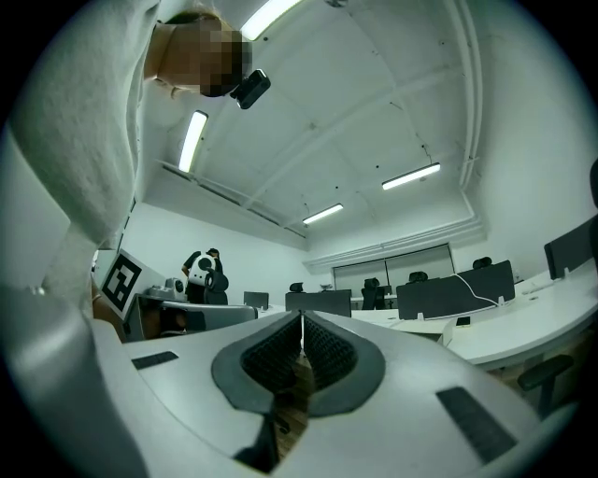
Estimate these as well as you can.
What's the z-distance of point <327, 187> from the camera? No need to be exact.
It's about 3.4 meters away.
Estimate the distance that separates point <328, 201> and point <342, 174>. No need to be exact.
That's roughly 1.0 meters.
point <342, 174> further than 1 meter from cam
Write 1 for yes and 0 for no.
1
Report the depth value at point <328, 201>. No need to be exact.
3.8 meters.
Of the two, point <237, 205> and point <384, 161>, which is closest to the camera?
It looks like point <384, 161> is nearer.
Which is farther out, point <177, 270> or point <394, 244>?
Point <394, 244> is farther.
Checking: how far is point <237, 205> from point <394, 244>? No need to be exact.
Around 4.3 meters, point to point.
